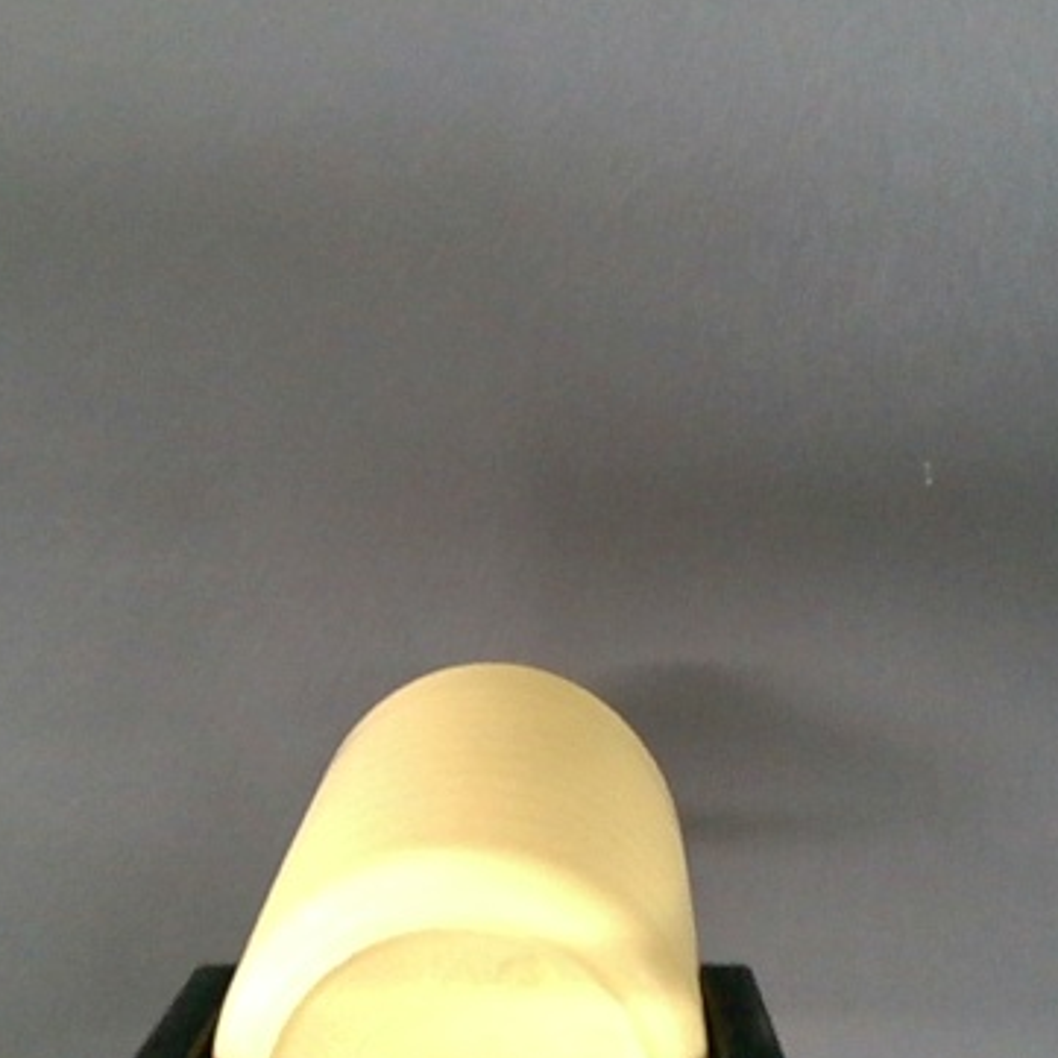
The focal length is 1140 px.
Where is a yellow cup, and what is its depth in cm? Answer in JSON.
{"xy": [461, 1033], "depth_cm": 12.4}
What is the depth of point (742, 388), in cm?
24.9
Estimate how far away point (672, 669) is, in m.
0.258
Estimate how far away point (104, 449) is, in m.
0.257
